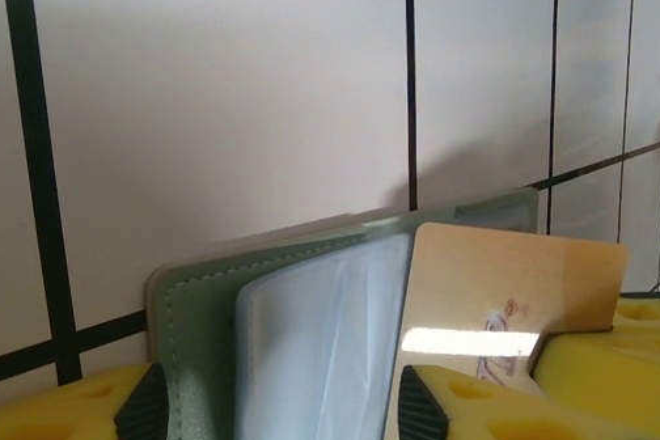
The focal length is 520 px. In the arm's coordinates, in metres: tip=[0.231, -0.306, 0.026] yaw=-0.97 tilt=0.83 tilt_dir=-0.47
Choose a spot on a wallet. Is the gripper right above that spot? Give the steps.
Wallet: at (191, 297)
Going straight down, the gripper lands at: (234, 364)
Gap right in the picture: about -0.008 m
Gap up in the picture: about 0.015 m
Picture right, in the arm's axes = (cos(yaw), sin(yaw)) = (cos(-0.97), sin(-0.97)) = (0.565, -0.825)
Picture up, in the arm's axes = (-sin(yaw), cos(yaw)) = (0.825, 0.565)
Move = gap right * picture right + gap up * picture up = -0.008 * (0.565, -0.825) + 0.015 * (0.825, 0.565) = (0.008, 0.015) m
New position = tip + move = (0.231, -0.306) + (0.008, 0.015) = (0.239, -0.291) m
Distance to move = sqrt(0.008^2 + 0.015^2) = 0.017 m
Lined up (within 0.02 m)? 0.017 < 0.02, so yes
